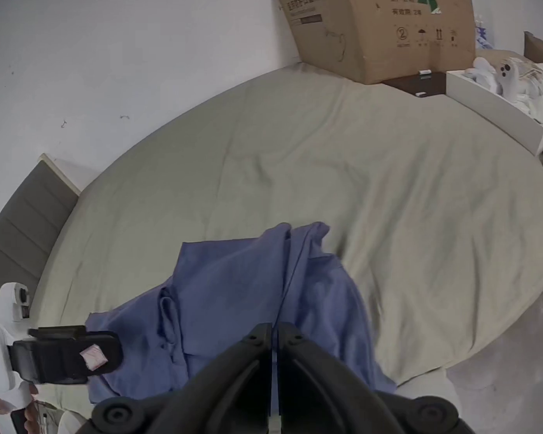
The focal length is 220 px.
### How far apart, point to point, are pixel (236, 149) and pixel (385, 316)? [centimetres]
Approximately 42.4 centimeters.

### When you look at this picture and think about how far things are from the camera, which would you say is nearer, pixel (385, 316) or pixel (226, 43)?
Pixel (385, 316).

### Would you say pixel (208, 424) sits under 2 centimeters away from the camera? (Y/N)
N.

### how far away is pixel (144, 68) from the camera in this shot
[centimetres]
Approximately 79.3 centimeters.

### Report the depth value at pixel (236, 149). [centimetres]
Approximately 47.1 centimeters.

### Between pixel (278, 211) and pixel (190, 193), what's the distance? [centimetres]
Approximately 21.2 centimeters.

